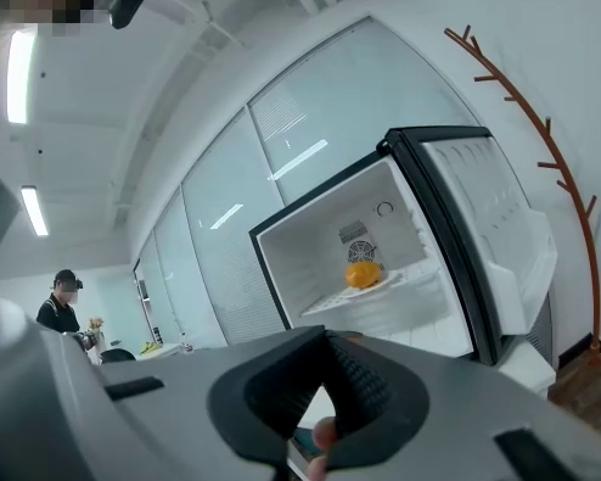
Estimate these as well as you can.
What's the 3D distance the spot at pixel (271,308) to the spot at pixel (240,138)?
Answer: 1239 millimeters
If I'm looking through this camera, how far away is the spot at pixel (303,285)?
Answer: 540 millimeters
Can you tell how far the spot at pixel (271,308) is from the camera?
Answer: 1168 millimeters
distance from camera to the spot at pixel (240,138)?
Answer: 1249 millimeters
